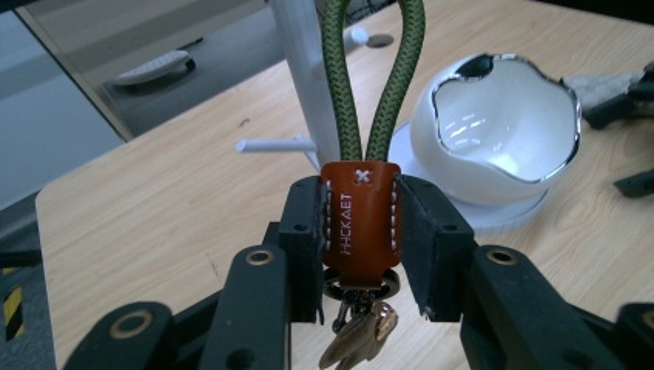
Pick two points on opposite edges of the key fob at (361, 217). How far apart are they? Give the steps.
Real size ≈ 3.8 cm
Endpoints: (359, 160), (364, 288)
Apparent size = sqrt((364 - 359)^2 + (288 - 160)^2) = 128 px
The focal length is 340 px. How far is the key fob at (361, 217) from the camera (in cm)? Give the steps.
Depth = focal length * real size / apparent size = 340 * 3.8 / 128 = 10.1 cm
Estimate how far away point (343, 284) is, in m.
0.102
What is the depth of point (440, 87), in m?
0.275
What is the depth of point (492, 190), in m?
0.257
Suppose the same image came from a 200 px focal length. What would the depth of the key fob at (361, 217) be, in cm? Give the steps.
Depth = focal length * real size / apparent size = 200 * 3.8 / 128 = 5.9 cm
